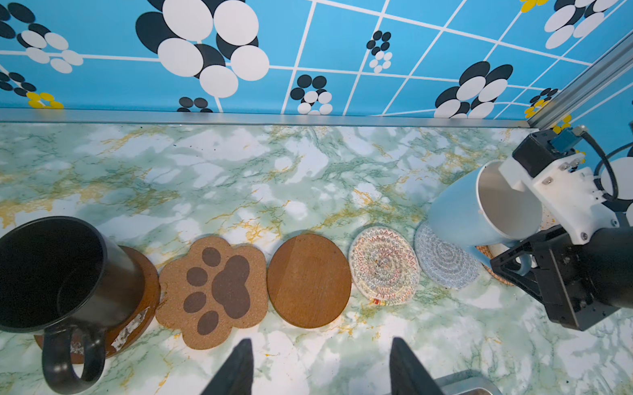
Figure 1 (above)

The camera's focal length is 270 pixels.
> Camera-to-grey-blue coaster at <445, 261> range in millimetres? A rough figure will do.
407 mm.
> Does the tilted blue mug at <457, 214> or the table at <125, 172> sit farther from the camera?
The table.
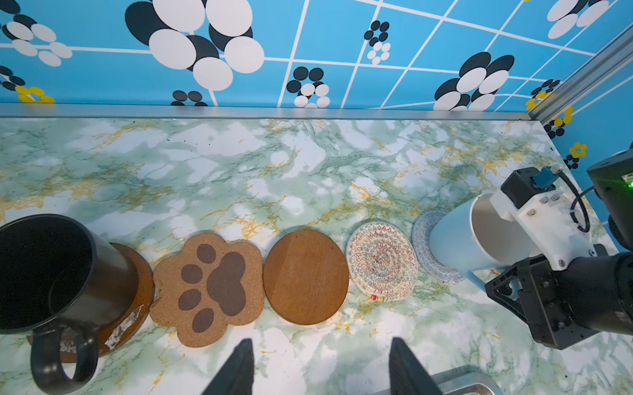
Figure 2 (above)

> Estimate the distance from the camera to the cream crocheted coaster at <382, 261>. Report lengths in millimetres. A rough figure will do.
378 mm.
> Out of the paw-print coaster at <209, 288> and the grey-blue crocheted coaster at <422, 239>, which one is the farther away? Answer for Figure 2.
The grey-blue crocheted coaster.
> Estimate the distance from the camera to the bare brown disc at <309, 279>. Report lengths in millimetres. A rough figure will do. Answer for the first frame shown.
347 mm.
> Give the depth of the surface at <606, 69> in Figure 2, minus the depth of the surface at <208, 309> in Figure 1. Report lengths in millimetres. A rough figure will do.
222 mm.
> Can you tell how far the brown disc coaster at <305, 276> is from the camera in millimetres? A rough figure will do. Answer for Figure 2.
342 mm.
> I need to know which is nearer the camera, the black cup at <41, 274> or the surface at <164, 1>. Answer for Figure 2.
The black cup at <41, 274>.
